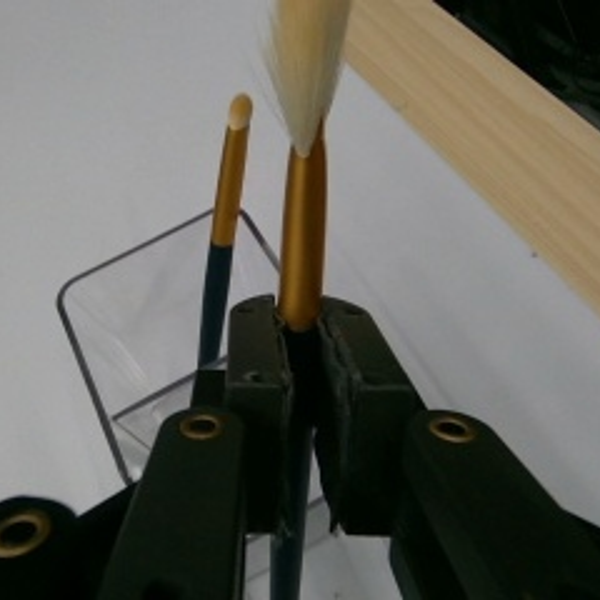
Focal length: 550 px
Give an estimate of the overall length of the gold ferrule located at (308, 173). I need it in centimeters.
3.0 centimeters
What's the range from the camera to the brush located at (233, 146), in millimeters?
147 millimeters
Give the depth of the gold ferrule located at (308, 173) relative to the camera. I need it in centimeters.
8.9 centimeters
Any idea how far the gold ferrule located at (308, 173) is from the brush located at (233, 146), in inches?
2.5 inches
